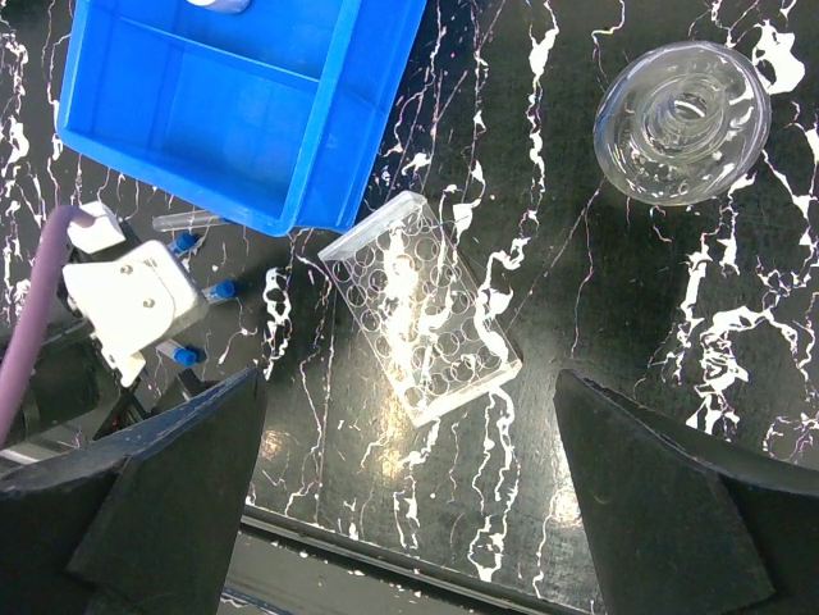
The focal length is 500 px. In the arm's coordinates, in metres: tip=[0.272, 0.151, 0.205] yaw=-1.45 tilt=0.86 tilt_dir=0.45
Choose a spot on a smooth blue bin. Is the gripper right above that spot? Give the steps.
Smooth blue bin: pixel (251, 114)
Spot straight below the gripper: (517, 322)
Error right in the picture ≈ -0.197 m
Error up in the picture ≈ 0.154 m
Picture right, in the arm's axes = (cos(yaw), sin(yaw)) = (cos(-1.45), sin(-1.45)) = (0.121, -0.993)
Picture up, in the arm's axes = (-sin(yaw), cos(yaw)) = (0.993, 0.121)
Move = error right * picture right + error up * picture up = -0.197 * (0.121, -0.993) + 0.154 * (0.993, 0.121) = (0.129, 0.214) m
Target = tip + move = (0.272, 0.151) + (0.129, 0.214) = (0.401, 0.365) m
Distance to move = sqrt(0.129^2 + 0.214^2) = 0.250 m
Lined up (within 0.02 m)? 0.250 >= 0.02, so no
